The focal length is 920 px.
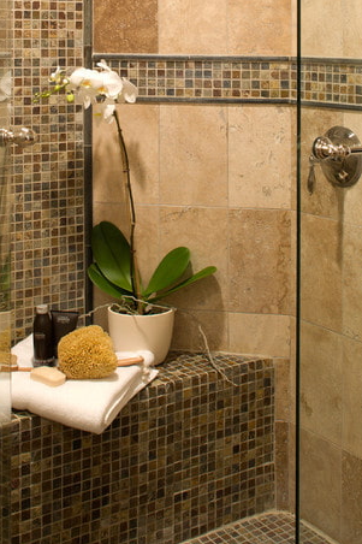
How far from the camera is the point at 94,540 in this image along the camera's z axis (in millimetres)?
2365

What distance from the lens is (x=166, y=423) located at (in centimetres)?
245

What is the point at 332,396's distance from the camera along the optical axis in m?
1.57

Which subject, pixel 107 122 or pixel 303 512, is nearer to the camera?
pixel 303 512

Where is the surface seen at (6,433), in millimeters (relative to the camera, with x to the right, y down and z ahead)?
(-357, 331, 1891)

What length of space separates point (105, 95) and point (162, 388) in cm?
79

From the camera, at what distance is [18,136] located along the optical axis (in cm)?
201

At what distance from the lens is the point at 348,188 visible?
152 cm

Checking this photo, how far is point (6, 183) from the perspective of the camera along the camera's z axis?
1933 mm

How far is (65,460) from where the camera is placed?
2.27 m

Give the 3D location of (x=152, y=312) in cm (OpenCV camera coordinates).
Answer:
(-8, 11, 261)

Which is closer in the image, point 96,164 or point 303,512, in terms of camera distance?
point 303,512

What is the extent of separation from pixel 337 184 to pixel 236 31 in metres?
1.19

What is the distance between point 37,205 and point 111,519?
871 mm

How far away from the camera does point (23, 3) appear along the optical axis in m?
2.47

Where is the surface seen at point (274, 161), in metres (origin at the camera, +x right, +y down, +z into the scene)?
(0.27, -0.32, 2.61)

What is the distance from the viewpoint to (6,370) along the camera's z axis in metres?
1.89

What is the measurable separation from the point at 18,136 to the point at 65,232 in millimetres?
650

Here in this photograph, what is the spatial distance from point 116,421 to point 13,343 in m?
0.41

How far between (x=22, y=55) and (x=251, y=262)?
0.87m
